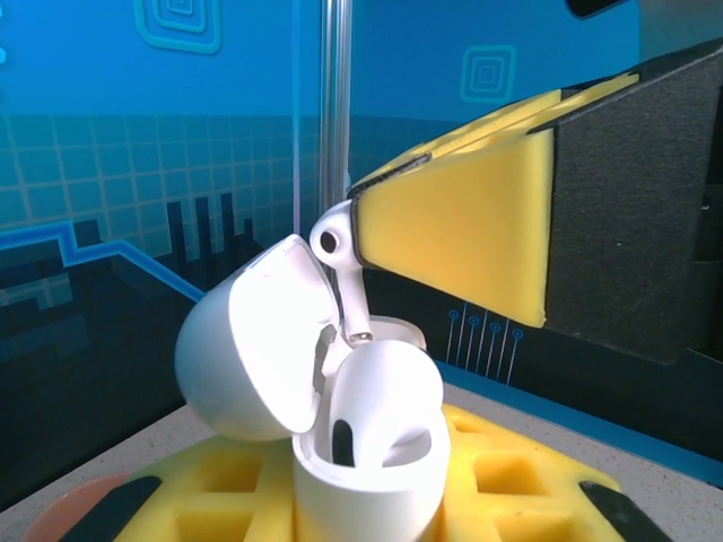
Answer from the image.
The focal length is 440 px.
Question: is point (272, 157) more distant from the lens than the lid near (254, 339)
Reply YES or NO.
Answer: YES

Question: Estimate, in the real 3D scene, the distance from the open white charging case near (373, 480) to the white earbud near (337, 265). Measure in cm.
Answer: approx. 4.9 cm

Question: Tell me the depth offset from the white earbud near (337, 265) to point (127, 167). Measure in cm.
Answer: approx. 41.4 cm

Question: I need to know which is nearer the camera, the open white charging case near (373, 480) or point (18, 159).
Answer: the open white charging case near (373, 480)

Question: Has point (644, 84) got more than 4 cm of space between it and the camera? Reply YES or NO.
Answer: YES

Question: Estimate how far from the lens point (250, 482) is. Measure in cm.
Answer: approx. 6.9 cm

